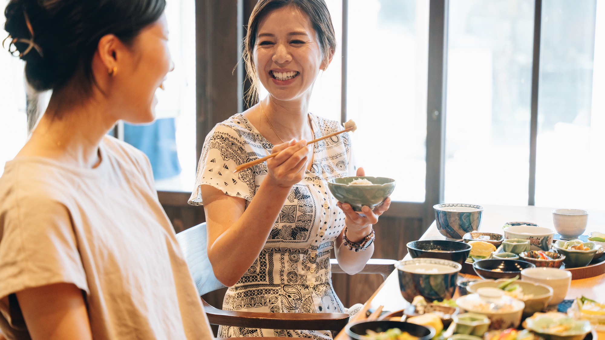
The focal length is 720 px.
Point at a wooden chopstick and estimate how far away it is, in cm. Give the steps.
Location: (275, 153)
Edge pixels: (233, 170), (352, 127)
Span in pixels = sqrt((352 - 233)^2 + (170 - 127)^2) = 127 px
Actual span ≈ 22.6 cm
Depth = focal length * actual span / span in pixels = 720 * 22.6 / 127 = 128.1 cm
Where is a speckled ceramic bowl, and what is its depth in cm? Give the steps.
Location: (361, 190)
Edge pixels: (329, 190), (394, 189)
Span in pixels = sqrt((394 - 329)^2 + (190 - 189)^2) = 65 px
Actual span ≈ 11.2 cm
Depth = focal length * actual span / span in pixels = 720 * 11.2 / 65 = 124.1 cm
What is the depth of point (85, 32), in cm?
97.4
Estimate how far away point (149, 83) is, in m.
1.041
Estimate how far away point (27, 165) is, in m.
0.948
